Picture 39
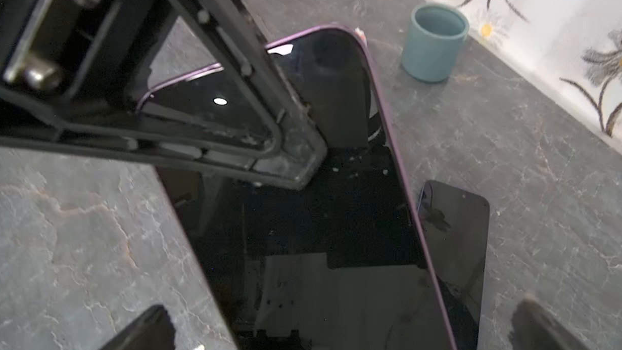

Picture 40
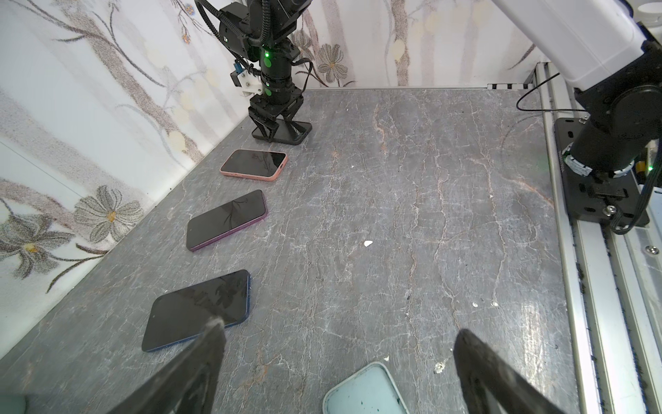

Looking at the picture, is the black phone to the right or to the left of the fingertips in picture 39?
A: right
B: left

A

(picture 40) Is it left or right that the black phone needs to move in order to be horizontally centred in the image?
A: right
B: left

A

